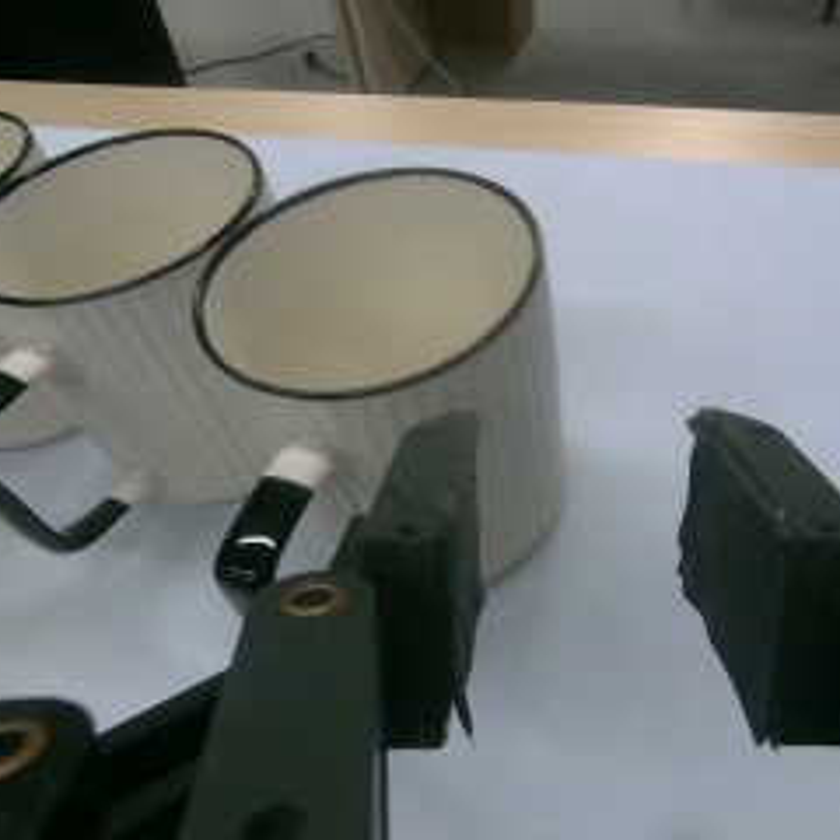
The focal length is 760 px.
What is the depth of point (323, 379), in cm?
23.2
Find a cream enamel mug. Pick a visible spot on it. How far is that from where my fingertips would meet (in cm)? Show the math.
Where the fingertips would meet: at (578, 479), depth ≈ 11.2 cm
Cream enamel mug: at (89, 243), depth ≈ 25.0 cm
Forward = object depth - fingertip depth = 25.0 - 11.2 = 13.8 cm
Right of the fingertips ≈ -15.1 cm
Down from the fingertips ≈ -6.8 cm
Total distance = sqrt(forward^2 + right^2 + down^2) = sqrt(13.8^2 + (-15.1)^2 + (-6.8)^2) = 21.6 cm
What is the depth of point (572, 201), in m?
0.37
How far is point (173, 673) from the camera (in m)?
0.23
